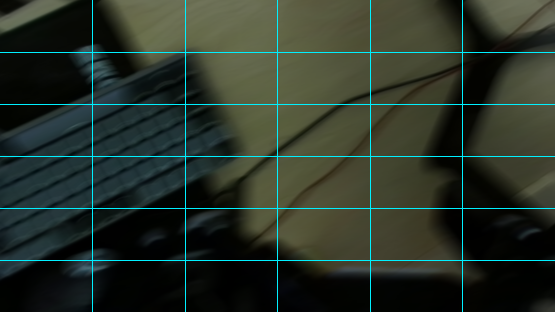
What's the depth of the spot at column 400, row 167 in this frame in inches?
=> 20.5 inches, roughly.
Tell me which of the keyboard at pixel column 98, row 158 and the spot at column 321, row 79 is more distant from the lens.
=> My answer is the spot at column 321, row 79.
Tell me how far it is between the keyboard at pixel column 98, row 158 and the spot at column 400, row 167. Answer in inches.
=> I'd say 15.6 inches.
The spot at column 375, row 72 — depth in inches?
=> Approximately 17.8 inches.
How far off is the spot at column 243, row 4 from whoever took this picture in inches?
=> About 15.0 inches from the camera.
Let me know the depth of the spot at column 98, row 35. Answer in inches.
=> Around 13.9 inches.
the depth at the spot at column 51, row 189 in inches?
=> Depth: 14.2 inches.
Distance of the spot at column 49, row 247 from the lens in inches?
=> That's 14.7 inches.
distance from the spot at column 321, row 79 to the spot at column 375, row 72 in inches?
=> Close to 3.0 inches.
